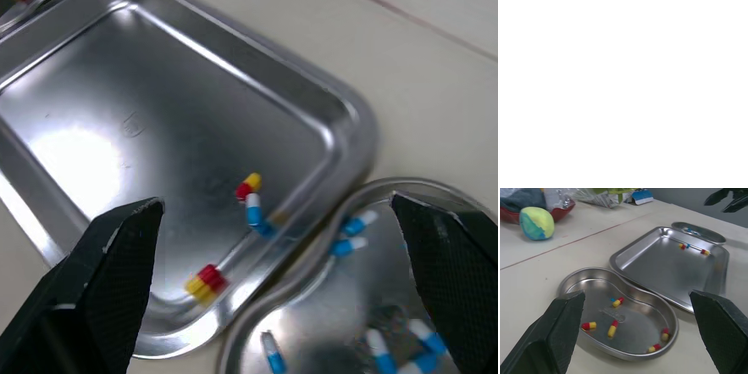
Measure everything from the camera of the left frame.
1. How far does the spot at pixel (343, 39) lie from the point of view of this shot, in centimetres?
Close to 26.5 cm.
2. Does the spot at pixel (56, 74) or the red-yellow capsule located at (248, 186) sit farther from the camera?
Probably the spot at pixel (56, 74).
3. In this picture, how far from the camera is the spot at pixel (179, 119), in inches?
The depth is 9.9 in.
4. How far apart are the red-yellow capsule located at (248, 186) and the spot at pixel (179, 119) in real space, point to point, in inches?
They're about 3.2 in apart.
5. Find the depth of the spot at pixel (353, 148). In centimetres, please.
About 19.9 cm from the camera.
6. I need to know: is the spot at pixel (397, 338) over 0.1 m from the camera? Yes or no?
Yes
